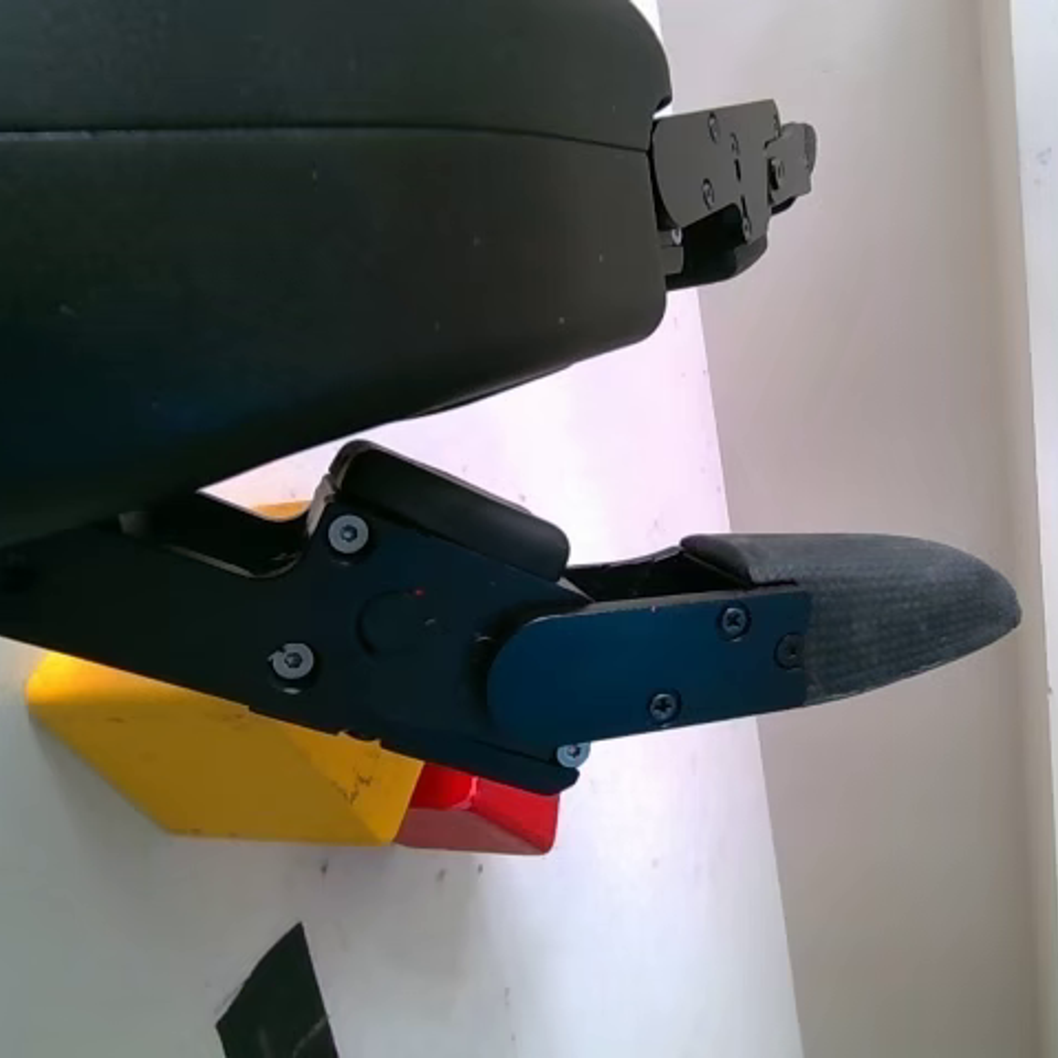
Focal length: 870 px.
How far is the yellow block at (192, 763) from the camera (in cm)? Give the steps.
Real size ≈ 6.4 cm
Opposite edges: (39, 720), (399, 823)
Size in the image = √((399 − 39)² + (823 − 720)²) = 374 px
Depth = focal length × real size / size in the image = 870 × 6.4 / 374 = 14.9 cm
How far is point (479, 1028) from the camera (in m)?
0.267
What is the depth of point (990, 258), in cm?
53.3
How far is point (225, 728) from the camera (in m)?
0.139
